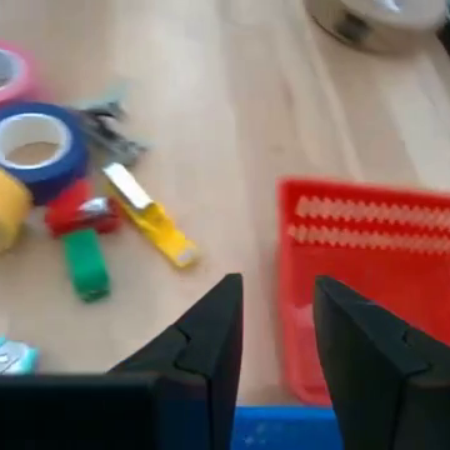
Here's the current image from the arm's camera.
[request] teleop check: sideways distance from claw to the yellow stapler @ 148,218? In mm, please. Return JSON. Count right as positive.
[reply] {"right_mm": -67}
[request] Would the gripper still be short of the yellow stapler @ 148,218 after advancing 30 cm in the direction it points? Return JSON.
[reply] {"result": false}
